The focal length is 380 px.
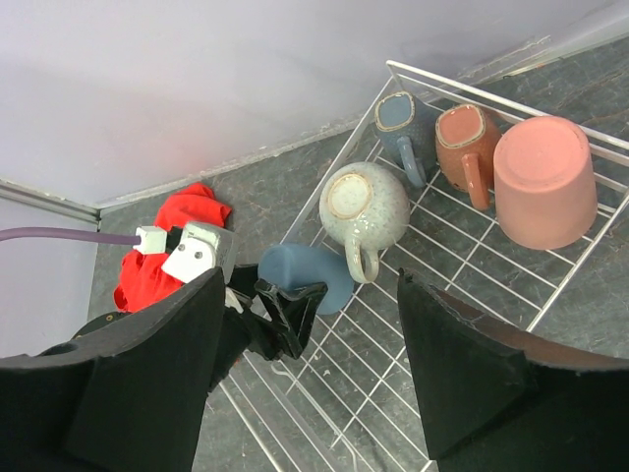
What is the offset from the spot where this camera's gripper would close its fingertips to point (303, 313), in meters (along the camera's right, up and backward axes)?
(-0.009, -0.054, -0.209)

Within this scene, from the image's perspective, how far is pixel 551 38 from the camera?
0.438 m

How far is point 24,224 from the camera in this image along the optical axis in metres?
0.828

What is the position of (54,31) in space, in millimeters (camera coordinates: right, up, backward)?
(-286, 226, -419)

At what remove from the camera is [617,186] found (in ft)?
1.263

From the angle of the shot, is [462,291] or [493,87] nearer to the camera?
[462,291]

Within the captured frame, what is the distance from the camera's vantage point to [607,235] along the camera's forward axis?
38.4 centimetres

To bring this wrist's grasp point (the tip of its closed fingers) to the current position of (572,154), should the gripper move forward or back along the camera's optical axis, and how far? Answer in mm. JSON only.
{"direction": "forward", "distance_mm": 112}

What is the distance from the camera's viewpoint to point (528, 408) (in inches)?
2.37

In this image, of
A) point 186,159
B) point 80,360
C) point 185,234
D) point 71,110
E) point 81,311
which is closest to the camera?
point 80,360

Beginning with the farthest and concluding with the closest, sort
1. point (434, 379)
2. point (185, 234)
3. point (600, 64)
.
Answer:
point (600, 64) > point (185, 234) > point (434, 379)

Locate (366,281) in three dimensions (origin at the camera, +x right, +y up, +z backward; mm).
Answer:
(56, -48, -418)

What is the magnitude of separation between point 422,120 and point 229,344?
28.5 cm

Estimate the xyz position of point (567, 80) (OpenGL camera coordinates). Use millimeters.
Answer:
(294, 182, -440)

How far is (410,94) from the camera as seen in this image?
0.388 meters

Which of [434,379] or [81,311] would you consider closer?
[434,379]

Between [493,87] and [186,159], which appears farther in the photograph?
[186,159]

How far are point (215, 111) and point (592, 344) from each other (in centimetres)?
53.3

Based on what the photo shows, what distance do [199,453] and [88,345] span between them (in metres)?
0.608

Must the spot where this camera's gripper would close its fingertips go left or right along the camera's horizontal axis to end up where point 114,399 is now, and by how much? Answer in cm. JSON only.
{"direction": "left", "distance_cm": 3.3}

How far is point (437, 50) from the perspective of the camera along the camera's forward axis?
0.452m

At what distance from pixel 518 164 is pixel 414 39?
0.779 feet

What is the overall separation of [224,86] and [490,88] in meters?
0.343

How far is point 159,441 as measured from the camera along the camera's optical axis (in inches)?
3.41

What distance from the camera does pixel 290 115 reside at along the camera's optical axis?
55.9 cm

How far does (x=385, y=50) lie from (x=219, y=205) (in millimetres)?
365

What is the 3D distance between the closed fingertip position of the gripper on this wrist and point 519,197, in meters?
0.210
